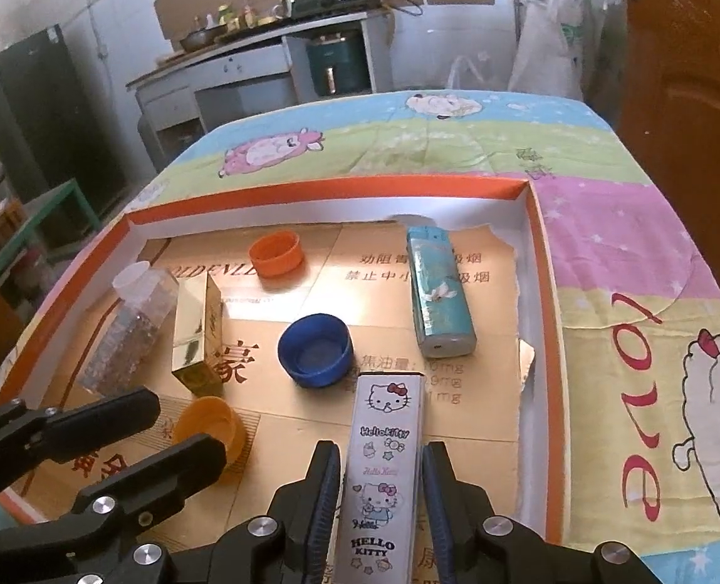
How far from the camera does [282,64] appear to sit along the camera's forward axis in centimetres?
137.3

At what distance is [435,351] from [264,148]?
13.10 inches

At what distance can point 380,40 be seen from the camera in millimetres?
1388

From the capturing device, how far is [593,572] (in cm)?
5.2

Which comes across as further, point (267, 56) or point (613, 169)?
point (267, 56)

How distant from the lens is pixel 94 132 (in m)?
2.049

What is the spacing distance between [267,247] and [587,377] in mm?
182

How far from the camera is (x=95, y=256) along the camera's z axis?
24.6 centimetres

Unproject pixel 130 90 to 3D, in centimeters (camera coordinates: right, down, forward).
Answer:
(-114.4, -105.8, 150.2)

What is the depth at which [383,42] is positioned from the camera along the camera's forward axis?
1.448 m

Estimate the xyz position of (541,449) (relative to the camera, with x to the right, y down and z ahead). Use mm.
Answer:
(60, 50, 110)

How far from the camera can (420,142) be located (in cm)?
32.6

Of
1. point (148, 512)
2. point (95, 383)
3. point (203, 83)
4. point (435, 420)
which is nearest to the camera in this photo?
point (148, 512)

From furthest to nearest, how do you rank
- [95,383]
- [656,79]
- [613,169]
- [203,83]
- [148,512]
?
[203,83], [656,79], [613,169], [95,383], [148,512]

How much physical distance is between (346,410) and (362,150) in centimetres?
25.4

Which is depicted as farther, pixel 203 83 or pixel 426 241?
pixel 203 83

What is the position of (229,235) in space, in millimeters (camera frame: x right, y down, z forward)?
(-92, -42, 262)

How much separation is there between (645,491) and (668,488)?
11 mm

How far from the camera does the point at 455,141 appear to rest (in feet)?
1.048

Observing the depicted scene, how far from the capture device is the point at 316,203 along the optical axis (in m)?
0.234

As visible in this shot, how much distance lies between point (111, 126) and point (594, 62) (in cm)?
283.1

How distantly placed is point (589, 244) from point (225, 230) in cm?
24.0

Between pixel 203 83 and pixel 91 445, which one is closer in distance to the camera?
pixel 91 445
